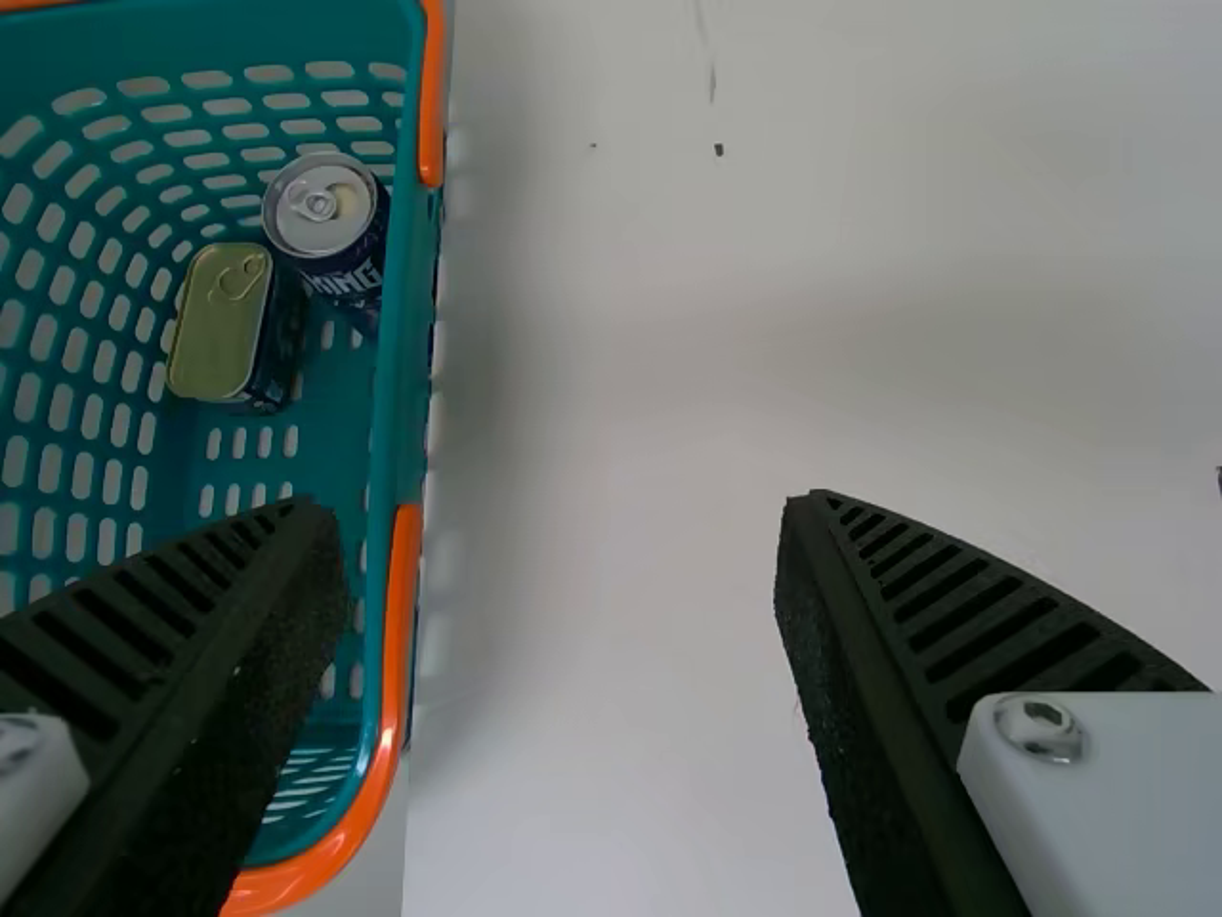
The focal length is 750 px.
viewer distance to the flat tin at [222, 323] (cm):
44.5
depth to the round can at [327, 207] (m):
0.335
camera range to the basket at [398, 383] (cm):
25.5
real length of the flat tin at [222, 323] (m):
0.101
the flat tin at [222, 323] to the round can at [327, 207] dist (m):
0.156
